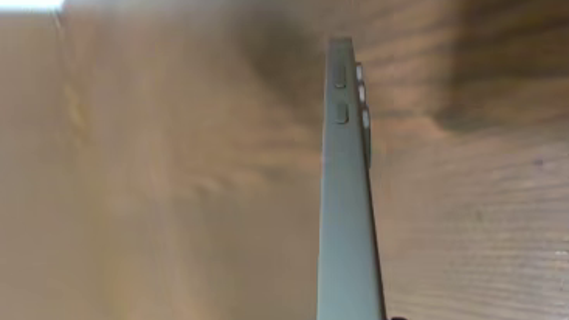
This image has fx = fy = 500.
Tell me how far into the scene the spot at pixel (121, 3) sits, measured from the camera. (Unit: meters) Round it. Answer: 0.58 m or so.
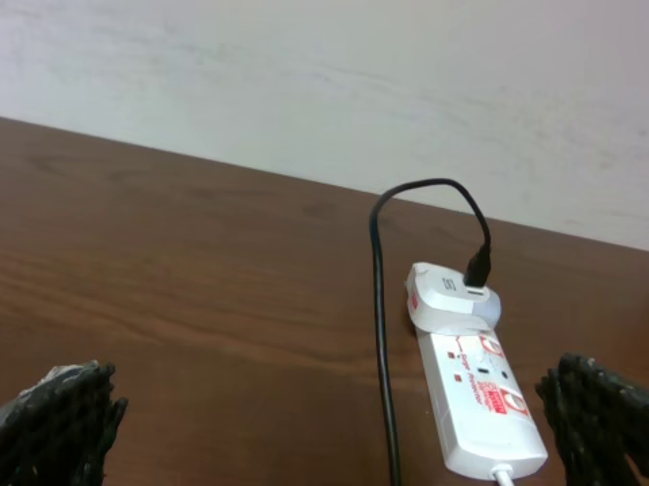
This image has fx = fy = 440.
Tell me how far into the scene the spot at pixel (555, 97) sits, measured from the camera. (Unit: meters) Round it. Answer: 0.55 m or so.
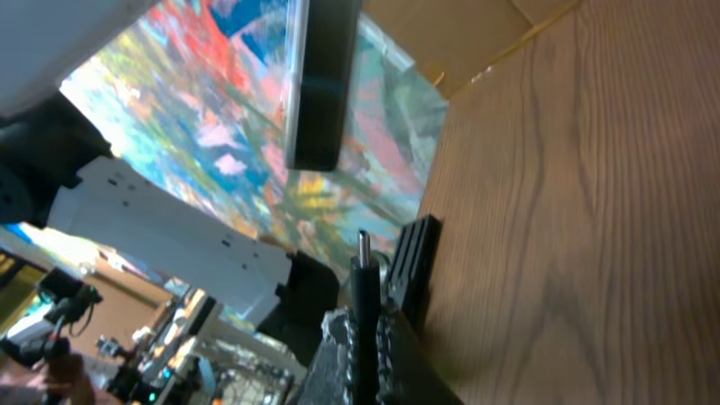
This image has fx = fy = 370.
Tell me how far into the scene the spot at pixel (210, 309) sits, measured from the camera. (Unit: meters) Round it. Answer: 1.37 m or so.
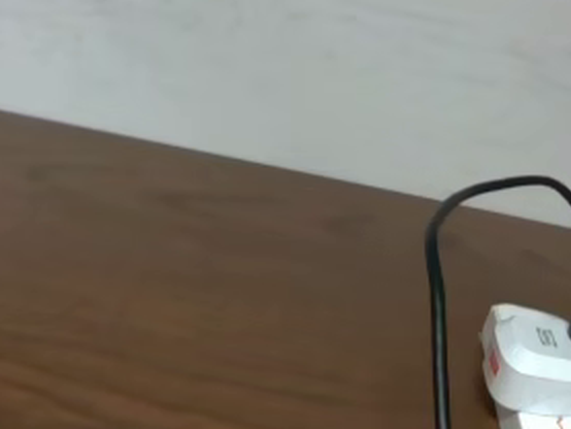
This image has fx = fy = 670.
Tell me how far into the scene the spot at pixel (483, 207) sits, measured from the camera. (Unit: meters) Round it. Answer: 0.62 m or so.
